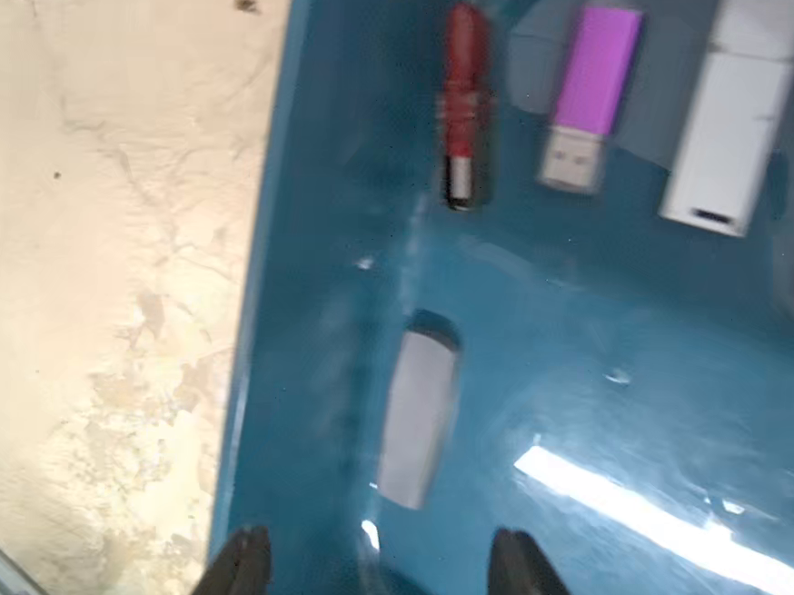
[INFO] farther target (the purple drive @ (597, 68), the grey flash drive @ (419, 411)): the grey flash drive
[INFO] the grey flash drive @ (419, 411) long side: 0.055 m
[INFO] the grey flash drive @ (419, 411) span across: 0.021 m
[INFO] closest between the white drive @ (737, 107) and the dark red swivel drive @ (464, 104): the white drive
